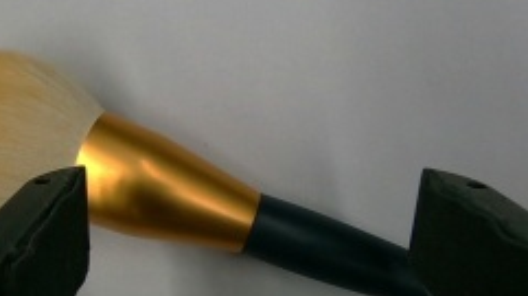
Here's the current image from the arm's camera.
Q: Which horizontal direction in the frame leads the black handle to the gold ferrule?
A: Left
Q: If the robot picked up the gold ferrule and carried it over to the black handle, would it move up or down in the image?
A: Down
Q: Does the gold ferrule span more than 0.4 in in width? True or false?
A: True
